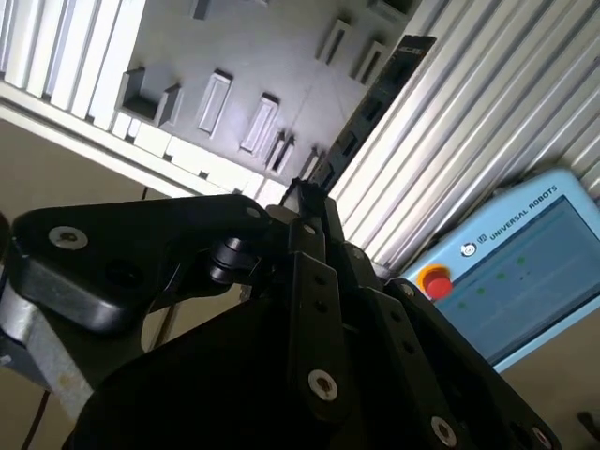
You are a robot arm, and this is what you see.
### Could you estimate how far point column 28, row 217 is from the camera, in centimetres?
7.0 centimetres

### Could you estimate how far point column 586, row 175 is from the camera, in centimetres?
40.2 centimetres

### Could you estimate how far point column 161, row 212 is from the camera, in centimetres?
9.1 centimetres

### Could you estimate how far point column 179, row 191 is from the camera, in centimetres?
39.6 centimetres

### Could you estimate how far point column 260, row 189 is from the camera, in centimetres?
39.8 centimetres

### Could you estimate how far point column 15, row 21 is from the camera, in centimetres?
31.6 centimetres

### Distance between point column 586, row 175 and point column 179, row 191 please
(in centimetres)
44.3 centimetres

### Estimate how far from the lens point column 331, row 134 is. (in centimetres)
36.4 centimetres

